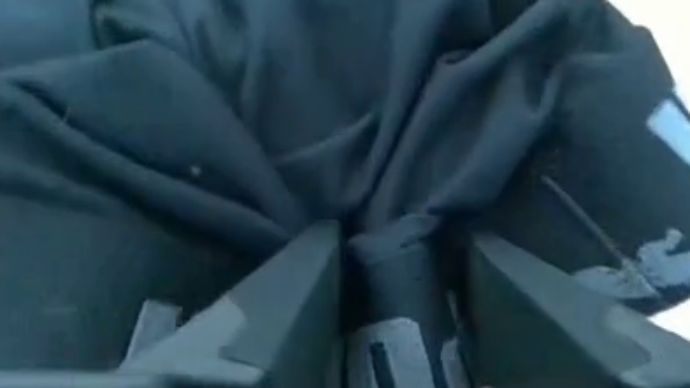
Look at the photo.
<question>How far is the spot at [102, 130] from me, looking through this camera in meters? A rough figure will do. Just the number.</question>
<answer>0.11</answer>
<question>Tell me how far into the scene the spot at [4, 337] sits, measured from the camera. Measure in meters. A rough figure will do. Just the number.</question>
<answer>0.10</answer>
<question>Please estimate how far the spot at [392, 278] lies from the spot at [4, 337]. Measure in meters. A rough figure will do. Just the number.</question>
<answer>0.07</answer>
<question>So how far is the spot at [508, 376] from the spot at [227, 155] in meters? A rough figure will do. Just the number.</question>
<answer>0.06</answer>
<question>Find the real distance, not the image one, between the spot at [501, 155] and the spot at [102, 130]. Measure in meters. A rough figure will do. Just the number.</question>
<answer>0.08</answer>
<question>What depth would a depth sensor at the camera report for the spot at [431, 178] in meters? A rough figure will do. Just the number.</question>
<answer>0.11</answer>
